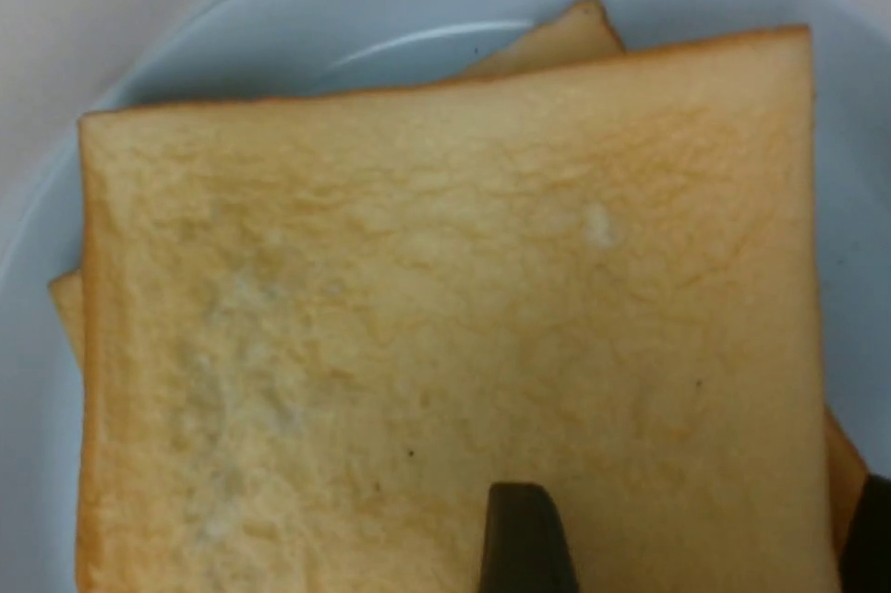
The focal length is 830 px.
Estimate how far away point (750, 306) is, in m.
0.118
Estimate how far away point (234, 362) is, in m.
0.134
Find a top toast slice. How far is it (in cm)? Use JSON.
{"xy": [427, 323], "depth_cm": 12.8}
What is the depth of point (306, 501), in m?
0.128
